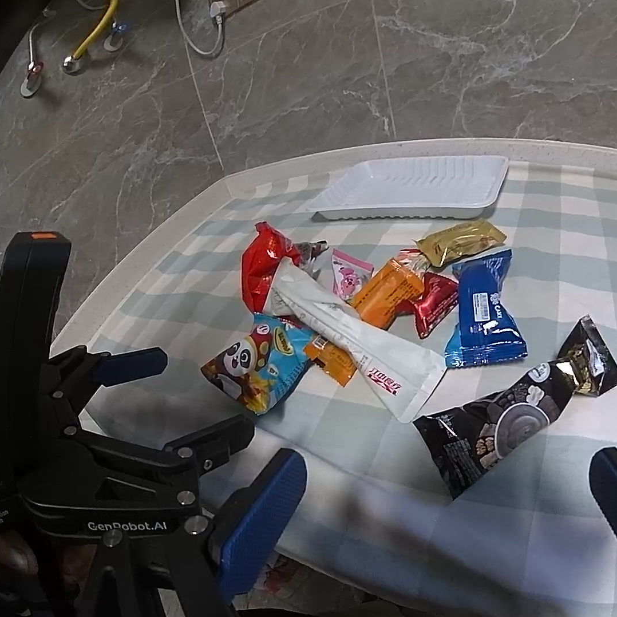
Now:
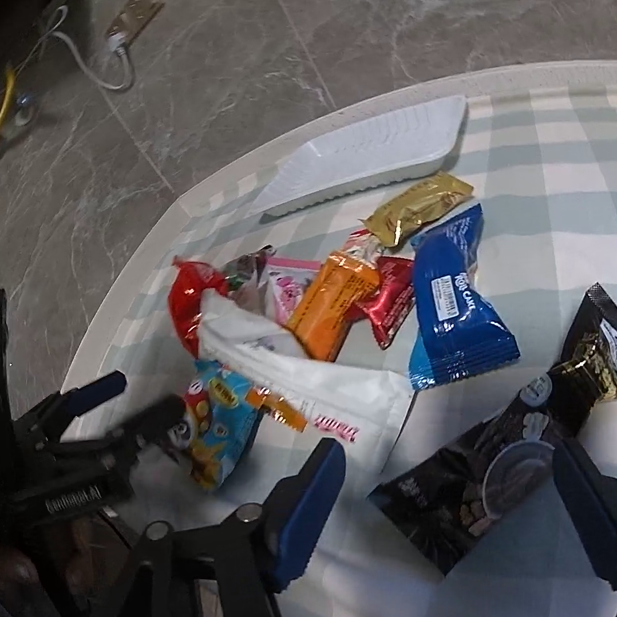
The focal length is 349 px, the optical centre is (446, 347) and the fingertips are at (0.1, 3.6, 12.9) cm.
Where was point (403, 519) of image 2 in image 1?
[433, 444]
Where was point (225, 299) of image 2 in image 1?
[299, 269]
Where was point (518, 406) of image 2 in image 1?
[526, 379]
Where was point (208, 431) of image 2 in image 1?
[263, 367]
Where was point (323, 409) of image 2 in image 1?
[377, 364]
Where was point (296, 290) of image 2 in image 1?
[356, 280]
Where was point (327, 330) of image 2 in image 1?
[380, 315]
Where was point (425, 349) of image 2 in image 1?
[460, 339]
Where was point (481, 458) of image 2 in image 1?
[497, 408]
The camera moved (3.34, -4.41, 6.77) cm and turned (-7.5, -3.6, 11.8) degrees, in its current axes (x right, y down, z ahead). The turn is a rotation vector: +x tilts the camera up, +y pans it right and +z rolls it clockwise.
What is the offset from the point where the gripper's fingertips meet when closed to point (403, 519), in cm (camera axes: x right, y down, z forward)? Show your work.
Same point in image 1: (433, 444)
Lens distortion: too large to triangulate
Depth by eye ≈ 13.7 cm
Right of the camera ≈ -1.8 cm
Down from the camera ≈ 7.4 cm
From the fingertips = (right, down, depth) − fingertips = (-1.8, 7.4, 13.7) − (0.1, 3.6, 12.9) = (-1.9, 3.8, 0.8) cm
Between the fingers? no
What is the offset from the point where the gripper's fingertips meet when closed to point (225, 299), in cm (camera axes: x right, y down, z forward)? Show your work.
Same point in image 1: (299, 269)
Lens distortion: too large to triangulate
Depth by eye ≈ 21.3 cm
Right of the camera ≈ -15.9 cm
Down from the camera ≈ -3.4 cm
From the fingertips = (right, down, depth) − fingertips = (-15.9, -3.4, 21.3) − (0.1, 3.6, 12.9) = (-16.0, -7.0, 8.4) cm
Between the fingers? no
